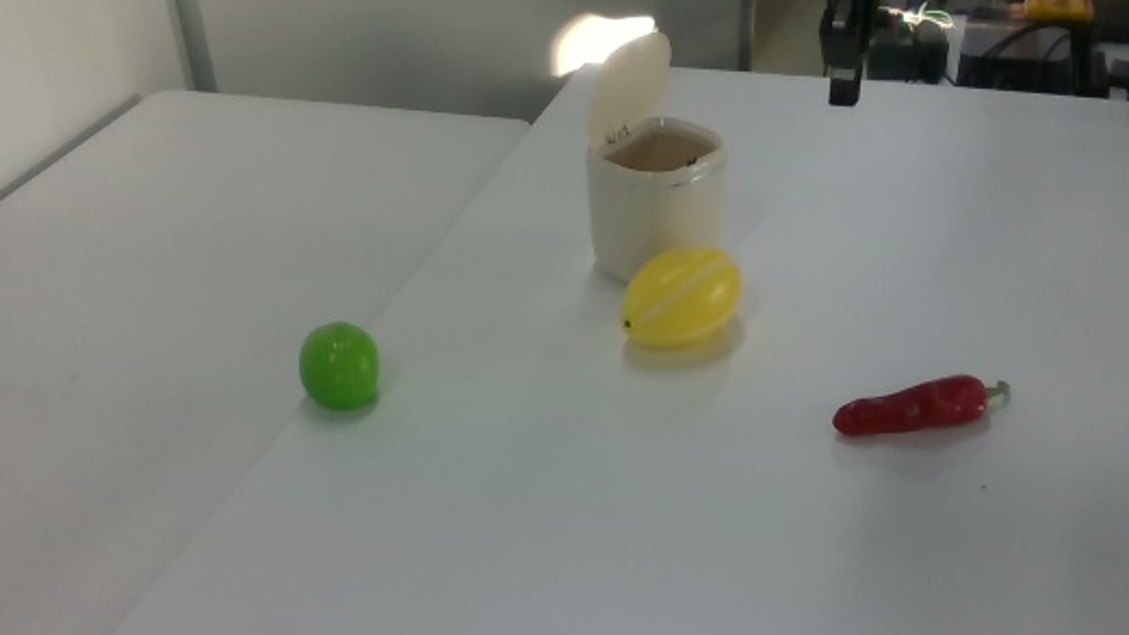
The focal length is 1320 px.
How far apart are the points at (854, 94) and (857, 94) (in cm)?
0.2
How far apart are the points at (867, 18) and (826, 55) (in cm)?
4.0
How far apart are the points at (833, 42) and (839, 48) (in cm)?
0.8
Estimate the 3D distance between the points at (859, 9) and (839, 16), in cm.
2.6
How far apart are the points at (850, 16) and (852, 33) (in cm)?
3.4
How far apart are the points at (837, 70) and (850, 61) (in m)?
0.030
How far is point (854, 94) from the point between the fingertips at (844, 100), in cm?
1.5
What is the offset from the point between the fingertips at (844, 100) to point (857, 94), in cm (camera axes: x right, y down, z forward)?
0.7, -0.2, -1.5
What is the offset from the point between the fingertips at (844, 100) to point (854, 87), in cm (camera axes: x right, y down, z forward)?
0.4, -0.6, -1.7
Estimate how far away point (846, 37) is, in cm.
97.6
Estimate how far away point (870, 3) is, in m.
0.992
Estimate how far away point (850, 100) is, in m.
1.053
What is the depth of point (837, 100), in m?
1.057
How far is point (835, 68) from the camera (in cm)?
103.9
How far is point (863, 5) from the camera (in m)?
0.993
